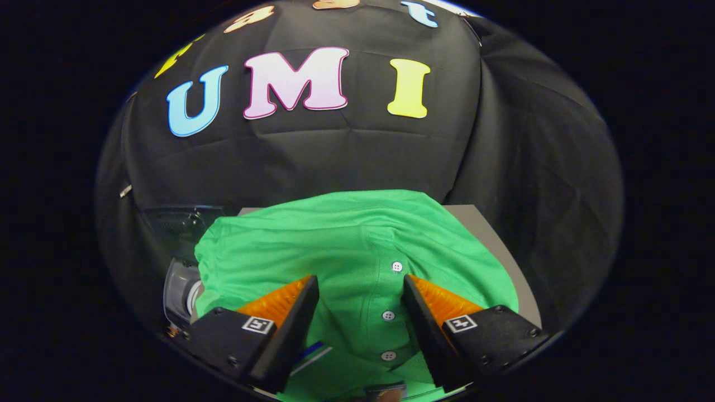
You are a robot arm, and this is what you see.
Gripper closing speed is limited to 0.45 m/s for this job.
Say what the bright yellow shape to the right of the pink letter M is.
It is a letter I.
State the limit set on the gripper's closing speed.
The gripper's closing speed is limited to 0.45 m/s.
How far is the grey table at [500, 248] from me, looking through this camera? Use a full sentence.
The camera sees the grey table at [500, 248] at a depth of 20.9 cm.
Could you figure out which of the surface at [511, 182] and the surface at [278, 283] is farther away? Use a full sentence.
Comparing the surface at [278, 283] and the surface at [511, 182], the more distant object is the surface at [511, 182].
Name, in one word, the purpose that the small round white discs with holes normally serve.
Fastening
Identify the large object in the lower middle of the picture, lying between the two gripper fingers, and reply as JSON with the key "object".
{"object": "green shirt"}
